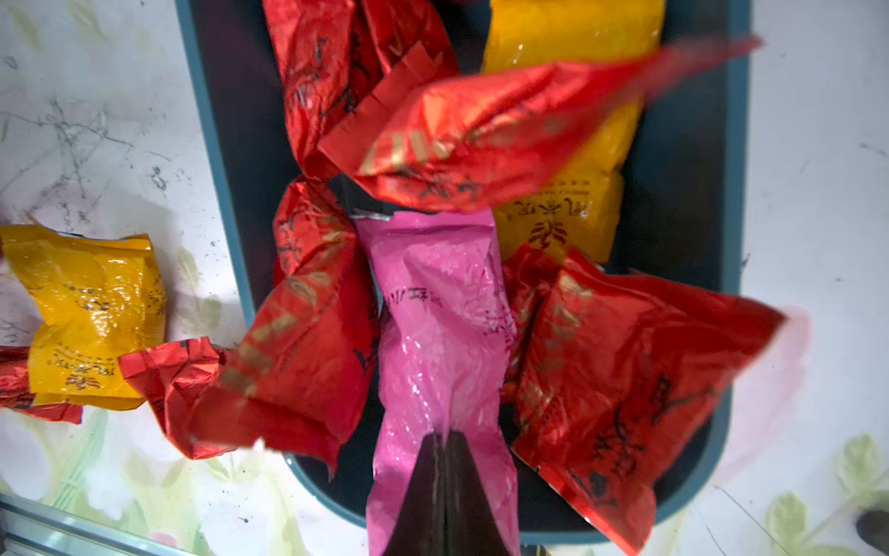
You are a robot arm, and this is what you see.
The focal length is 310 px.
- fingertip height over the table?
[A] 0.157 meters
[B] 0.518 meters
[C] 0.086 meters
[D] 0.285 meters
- [C]
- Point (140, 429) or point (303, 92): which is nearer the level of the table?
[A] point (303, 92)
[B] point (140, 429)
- [B]
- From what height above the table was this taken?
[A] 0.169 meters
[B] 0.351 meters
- [A]
